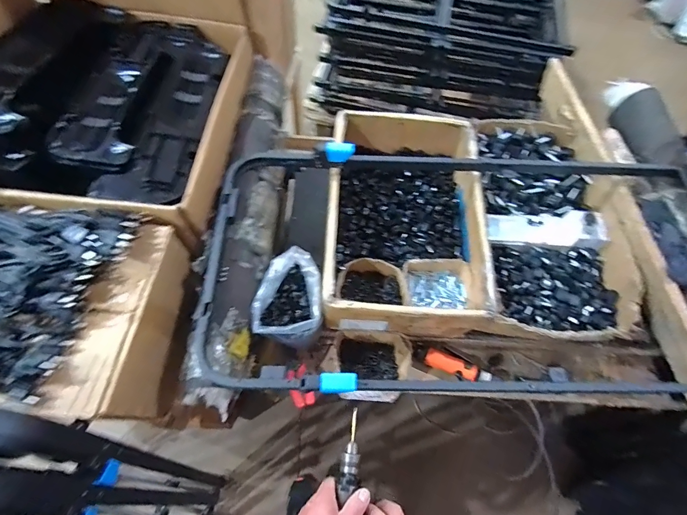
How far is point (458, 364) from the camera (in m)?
0.81
